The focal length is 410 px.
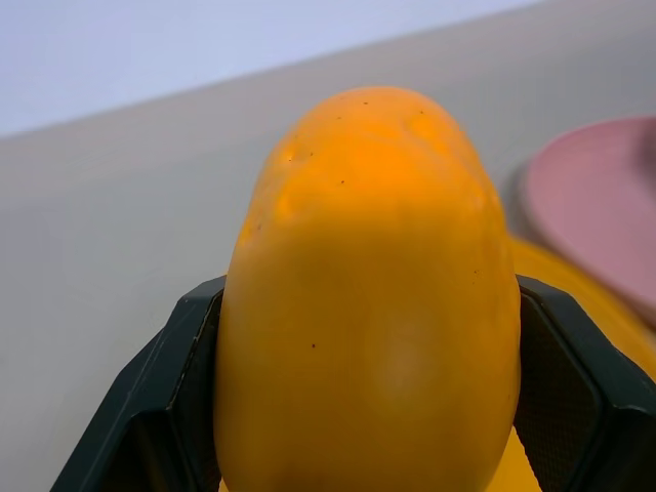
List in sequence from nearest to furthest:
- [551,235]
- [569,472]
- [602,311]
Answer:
[569,472] → [602,311] → [551,235]

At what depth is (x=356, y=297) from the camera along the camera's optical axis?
6.2cm

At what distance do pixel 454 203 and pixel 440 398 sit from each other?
0.103 ft

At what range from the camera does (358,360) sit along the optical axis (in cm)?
6.1

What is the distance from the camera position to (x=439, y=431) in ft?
0.20

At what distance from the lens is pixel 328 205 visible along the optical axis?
0.212ft

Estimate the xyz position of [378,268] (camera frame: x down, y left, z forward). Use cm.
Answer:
(0.3, -0.8, 6.2)

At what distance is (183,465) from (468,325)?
4.9cm

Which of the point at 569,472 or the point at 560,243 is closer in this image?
the point at 569,472

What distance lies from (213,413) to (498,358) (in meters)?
0.05

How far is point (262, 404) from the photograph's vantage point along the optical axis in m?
0.06

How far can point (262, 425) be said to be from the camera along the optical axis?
6.4cm

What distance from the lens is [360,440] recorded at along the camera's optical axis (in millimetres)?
61

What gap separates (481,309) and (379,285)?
0.060 feet

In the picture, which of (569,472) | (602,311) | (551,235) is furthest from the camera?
(551,235)

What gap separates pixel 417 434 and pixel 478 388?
12 mm

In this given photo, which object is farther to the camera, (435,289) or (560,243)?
(560,243)

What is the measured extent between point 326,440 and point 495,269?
0.131 ft

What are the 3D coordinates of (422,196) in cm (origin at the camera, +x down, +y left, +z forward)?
(-0.8, -1.5, 6.6)

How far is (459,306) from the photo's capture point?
0.06m

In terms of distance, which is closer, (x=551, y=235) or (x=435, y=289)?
(x=435, y=289)

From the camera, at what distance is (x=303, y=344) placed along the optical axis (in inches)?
2.46

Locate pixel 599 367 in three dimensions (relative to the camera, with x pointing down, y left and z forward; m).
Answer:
(0.018, -0.041, 0.060)
